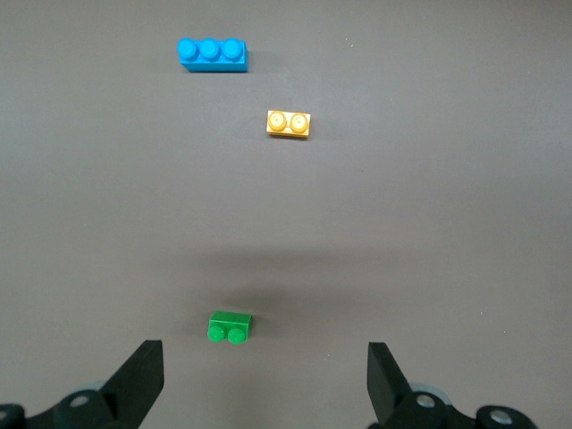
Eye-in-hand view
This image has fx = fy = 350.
Could you tell me the width of the yellow block? Answer in mm.
roughly 36 millimeters
What's your best estimate of how long the yellow block is? Answer in mm.
roughly 63 millimeters
How wide is the green brick located at <231, 327> where the fingers would close on it? Answer in mm.
roughly 64 millimeters
Looking at this photo, what's the depth of the blue brick located at <213, 54>? Answer in mm.
roughly 478 millimeters
